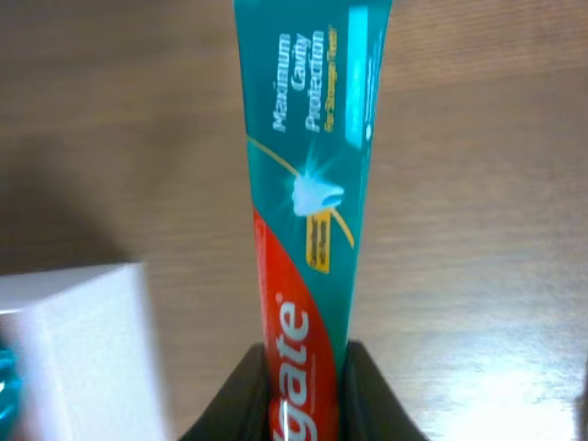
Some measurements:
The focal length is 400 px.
Q: Could you work out the distance between the surface at (4, 354) and the surface at (386, 239) in inches?
A: Approximately 10.0in.
Q: From the camera, how far is the surface at (4, 354) in inches?
A: 10.0in, roughly.
Q: Report the depth value at the surface at (444, 353). Use inches.
A: Close to 9.1in.
Q: Need to know the nearer one: the surface at (59, 325) or the surface at (139, 75).
A: Going with the surface at (59, 325).
Q: Depth estimate for the surface at (386, 239), please. Use inches.
A: Somewhere near 9.0in.
Q: What distance is there between the surface at (444, 353) and the surface at (59, 325) in inches?
A: The distance is about 8.0in.
Q: Checking: how far is the surface at (61, 179) from my camera right now in inches?
A: Depth: 9.7in.
